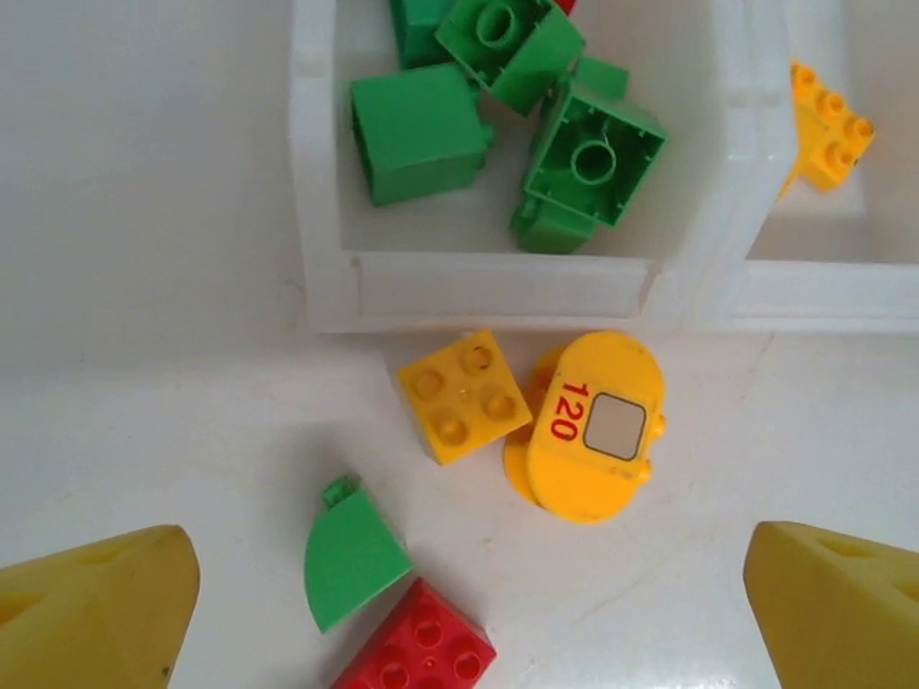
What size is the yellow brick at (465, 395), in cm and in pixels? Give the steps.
Actual size ≈ 3.1 cm
Endpoints: (418, 419), (511, 373)
Size in the image = √((511 − 418)² + (419 − 373)²) = 104 px
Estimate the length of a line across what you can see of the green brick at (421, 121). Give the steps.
Actual size ≈ 4.1 cm
Endpoints: (410, 71), (437, 193)
Size in the image = √((437 − 410)² + (193 − 71)²) = 125 px
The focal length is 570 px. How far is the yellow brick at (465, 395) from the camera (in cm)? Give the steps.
Depth = focal length × actual size / size in the image = 570 × 3.1 / 104 = 17.0 cm
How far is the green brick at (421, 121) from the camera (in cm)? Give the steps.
Depth = focal length × actual size / size in the image = 570 × 4.1 / 125 = 18.7 cm
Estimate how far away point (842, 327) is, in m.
0.20
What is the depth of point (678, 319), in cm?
18.8
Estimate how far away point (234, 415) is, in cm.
19.4
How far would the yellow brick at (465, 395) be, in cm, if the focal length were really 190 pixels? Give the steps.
Depth = focal length × actual size / size in the image = 190 × 3.1 / 104 = 5.7 cm
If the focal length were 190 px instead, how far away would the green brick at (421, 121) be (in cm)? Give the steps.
Depth = focal length × actual size / size in the image = 190 × 4.1 / 125 = 6.2 cm
